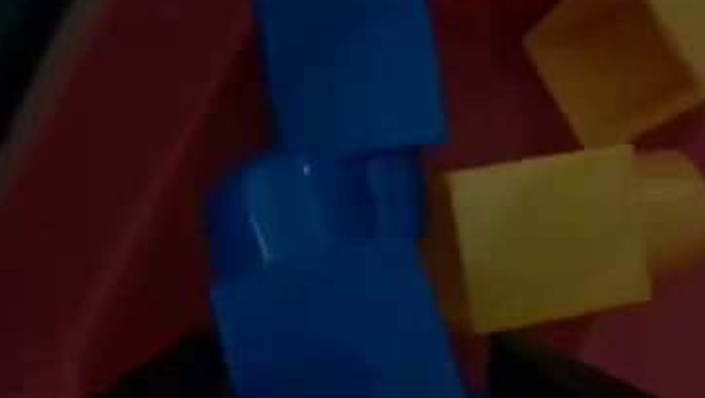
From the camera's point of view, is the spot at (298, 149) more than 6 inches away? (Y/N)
N

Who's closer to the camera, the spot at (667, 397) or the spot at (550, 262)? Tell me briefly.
The spot at (550, 262) is nearer.

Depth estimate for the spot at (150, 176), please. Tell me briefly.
Looks like 5.4 inches.

